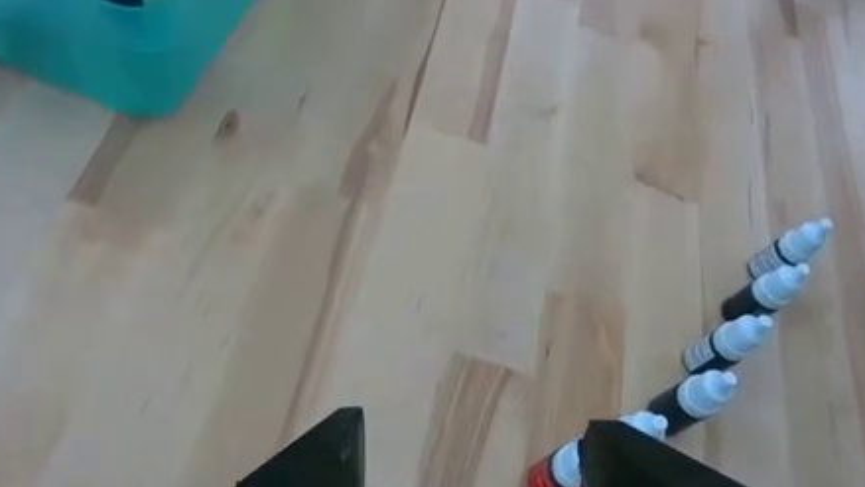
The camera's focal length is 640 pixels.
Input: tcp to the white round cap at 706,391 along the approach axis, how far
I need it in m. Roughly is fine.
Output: 0.14 m
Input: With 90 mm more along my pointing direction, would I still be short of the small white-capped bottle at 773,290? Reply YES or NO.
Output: YES
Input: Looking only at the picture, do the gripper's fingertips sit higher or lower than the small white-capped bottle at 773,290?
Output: lower
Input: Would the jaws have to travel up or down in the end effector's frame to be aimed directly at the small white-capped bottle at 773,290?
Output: down
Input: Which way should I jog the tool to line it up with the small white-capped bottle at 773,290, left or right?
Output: right
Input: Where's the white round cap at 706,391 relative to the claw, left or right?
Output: right
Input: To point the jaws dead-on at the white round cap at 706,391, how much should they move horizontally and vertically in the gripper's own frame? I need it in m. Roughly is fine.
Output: right: 0.11 m; down: 0.06 m
